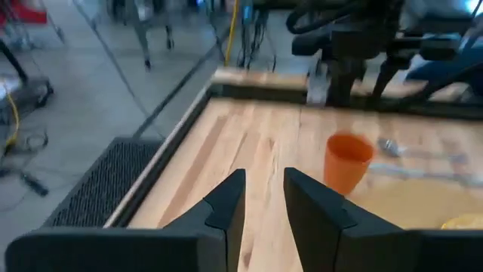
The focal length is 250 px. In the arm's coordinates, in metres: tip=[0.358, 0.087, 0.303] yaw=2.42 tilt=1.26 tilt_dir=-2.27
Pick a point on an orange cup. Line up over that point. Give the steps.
Orange cup: pixel (349, 150)
Spot straight below the gripper: below the picture
Error right in the picture ≈ 0.166 m
Error up in the picture ≈ 0.257 m
Picture right, in the arm's axes = (cos(yaw), sin(yaw)) = (cos(2.42), sin(2.42)) = (-0.751, 0.661)
Picture up, in the arm's axes = (-sin(yaw), cos(yaw)) = (-0.661, -0.751)
Move = error right × picture right + error up × picture up = 0.166 × (-0.751, 0.661) + 0.257 × (-0.661, -0.751) = (-0.295, -0.083) m
Goal = tip + move = (0.358, 0.087) + (-0.295, -0.083) = (0.063, 0.004) m
Length of the move = √((-0.295)² + (-0.083)²) = 0.306 m
Lined up to begin with (within 0.02 m)? 0.306 ≥ 0.02, so no
